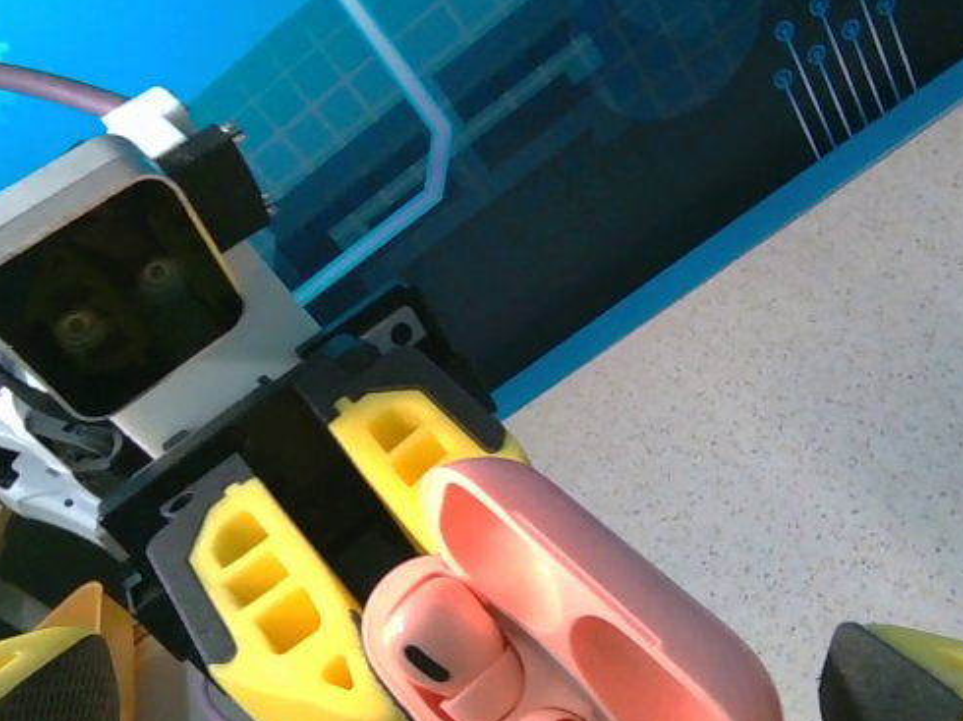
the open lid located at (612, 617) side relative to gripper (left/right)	Right
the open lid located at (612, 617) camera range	9.1cm
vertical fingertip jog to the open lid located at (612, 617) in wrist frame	0.7cm up
